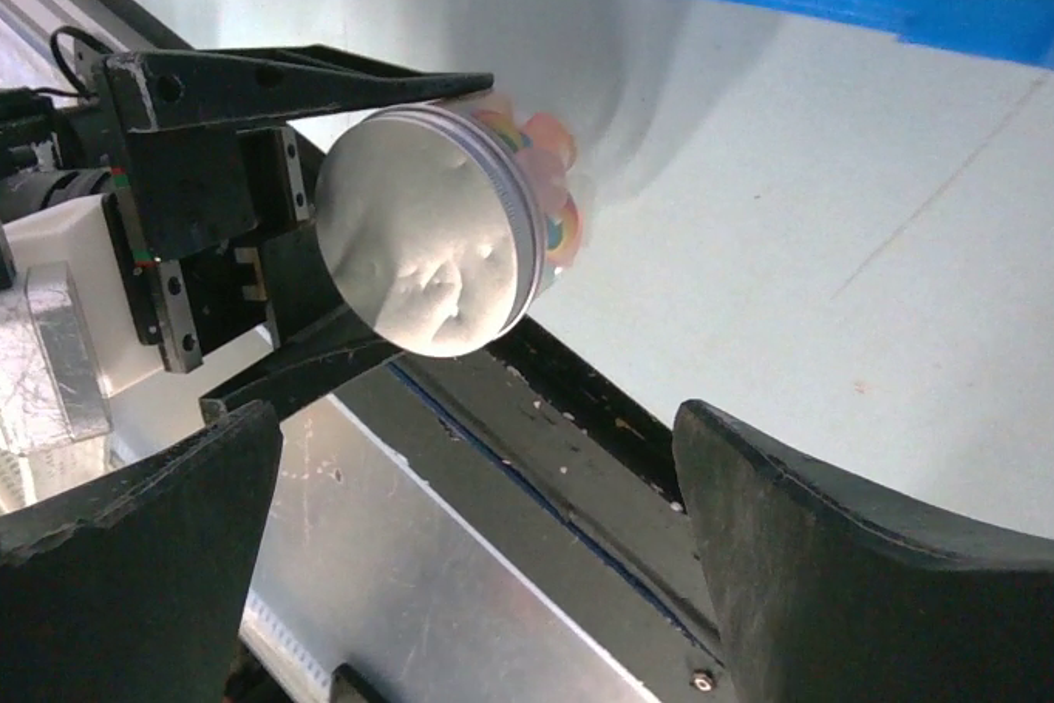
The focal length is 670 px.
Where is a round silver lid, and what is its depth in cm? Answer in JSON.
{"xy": [428, 217], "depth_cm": 20.5}
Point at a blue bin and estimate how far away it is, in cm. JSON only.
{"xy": [1014, 16], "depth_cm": 14.2}
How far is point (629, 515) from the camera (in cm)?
33.3
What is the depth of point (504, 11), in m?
0.276
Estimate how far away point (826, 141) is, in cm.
22.2
